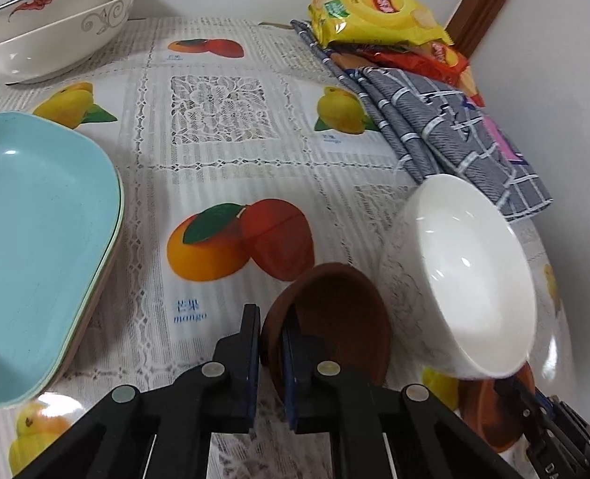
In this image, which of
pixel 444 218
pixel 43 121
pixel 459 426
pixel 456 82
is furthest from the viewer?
pixel 456 82

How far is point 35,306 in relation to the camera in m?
0.093

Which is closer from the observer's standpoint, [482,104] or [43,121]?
[43,121]

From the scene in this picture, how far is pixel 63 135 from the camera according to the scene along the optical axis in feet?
0.354

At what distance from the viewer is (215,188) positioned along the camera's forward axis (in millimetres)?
169

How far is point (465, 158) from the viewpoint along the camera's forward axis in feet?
0.642

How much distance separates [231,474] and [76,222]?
0.478 ft

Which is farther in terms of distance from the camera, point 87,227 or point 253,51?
point 253,51

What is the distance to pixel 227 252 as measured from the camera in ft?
0.497

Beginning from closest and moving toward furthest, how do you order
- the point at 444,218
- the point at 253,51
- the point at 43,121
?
the point at 43,121 < the point at 444,218 < the point at 253,51

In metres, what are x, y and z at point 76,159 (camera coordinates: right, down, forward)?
(-0.112, -0.042, 0.114)

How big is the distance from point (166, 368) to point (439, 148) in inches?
9.58

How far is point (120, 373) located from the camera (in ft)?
0.345

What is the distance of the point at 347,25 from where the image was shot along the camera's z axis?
27.3cm

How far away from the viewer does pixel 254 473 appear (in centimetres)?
10.3

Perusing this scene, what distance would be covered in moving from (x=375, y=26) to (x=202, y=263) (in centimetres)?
33.7

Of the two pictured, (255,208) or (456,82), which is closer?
(255,208)

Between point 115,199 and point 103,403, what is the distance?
0.288 feet

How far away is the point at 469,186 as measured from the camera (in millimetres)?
166

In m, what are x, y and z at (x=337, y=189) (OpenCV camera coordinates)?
(0.031, -0.035, 0.201)

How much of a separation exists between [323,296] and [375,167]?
14.0 centimetres

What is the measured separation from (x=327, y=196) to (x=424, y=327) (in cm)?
11.1

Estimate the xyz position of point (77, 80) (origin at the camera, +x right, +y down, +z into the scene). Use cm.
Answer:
(-18.7, -14.3, 17.1)
